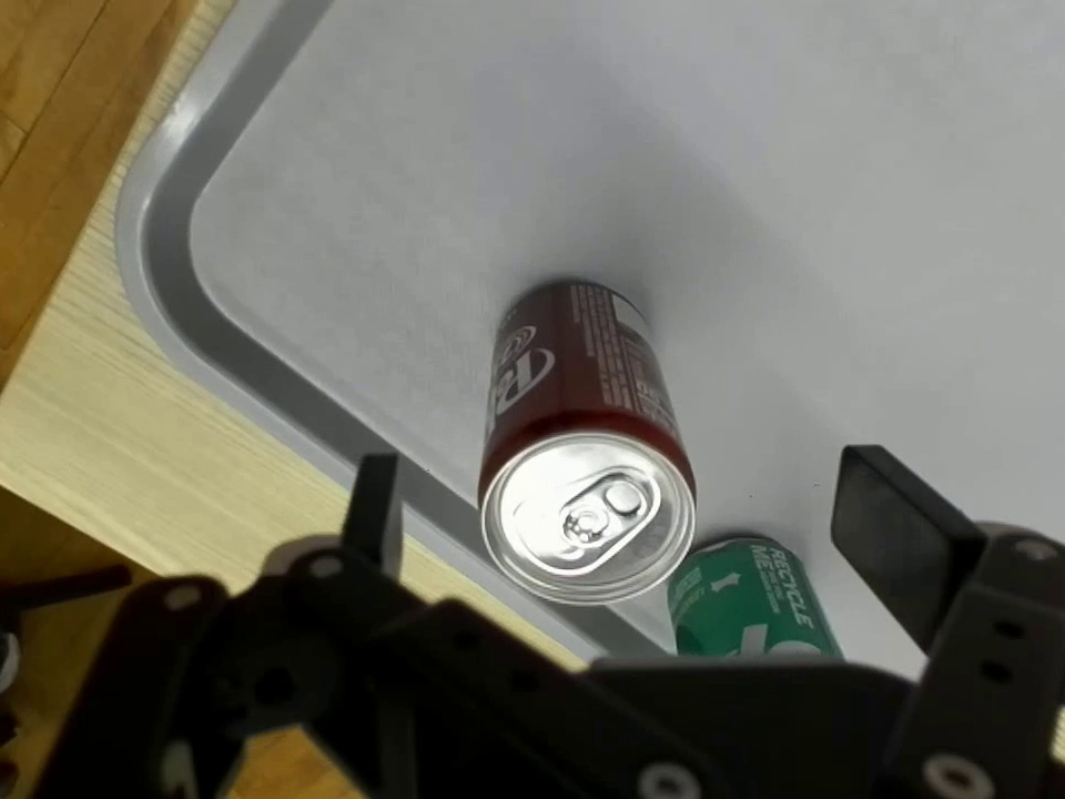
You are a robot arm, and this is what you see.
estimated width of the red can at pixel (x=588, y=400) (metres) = 0.05
